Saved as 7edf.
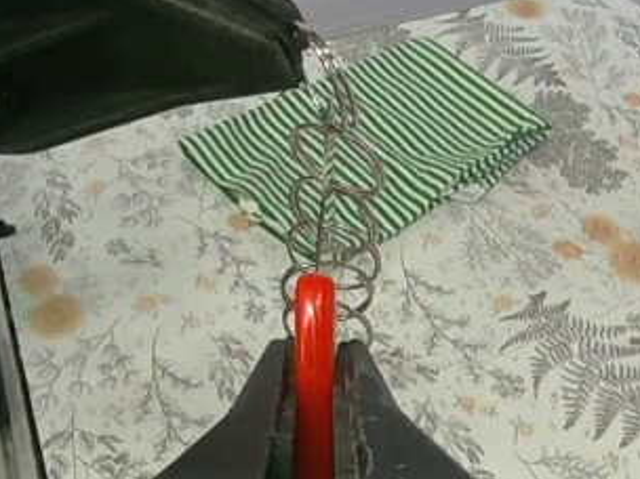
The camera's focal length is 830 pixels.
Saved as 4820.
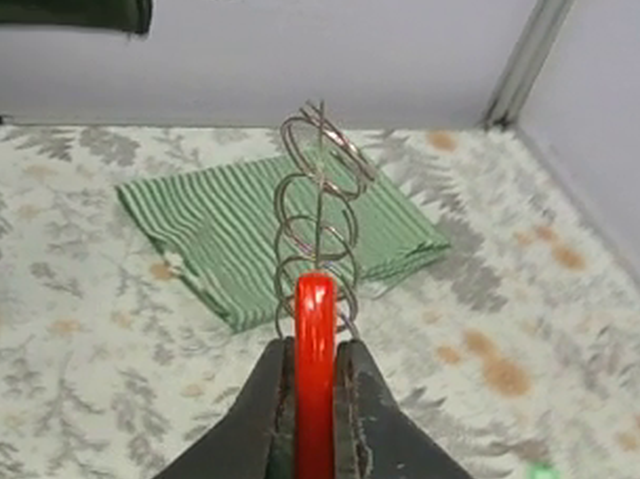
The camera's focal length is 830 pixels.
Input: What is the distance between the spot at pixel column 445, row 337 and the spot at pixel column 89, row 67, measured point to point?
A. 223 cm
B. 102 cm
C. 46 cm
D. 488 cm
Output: C
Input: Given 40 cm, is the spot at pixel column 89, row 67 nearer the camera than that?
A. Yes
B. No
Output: B
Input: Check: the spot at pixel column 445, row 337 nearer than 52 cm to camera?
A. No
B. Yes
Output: A
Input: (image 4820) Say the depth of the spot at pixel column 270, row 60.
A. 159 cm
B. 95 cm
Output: B
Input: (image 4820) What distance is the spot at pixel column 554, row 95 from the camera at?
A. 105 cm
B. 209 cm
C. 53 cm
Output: A
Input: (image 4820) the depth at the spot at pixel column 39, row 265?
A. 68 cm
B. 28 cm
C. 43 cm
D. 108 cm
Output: A
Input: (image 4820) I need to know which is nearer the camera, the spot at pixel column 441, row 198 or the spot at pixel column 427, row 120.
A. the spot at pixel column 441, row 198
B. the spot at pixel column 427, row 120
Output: A
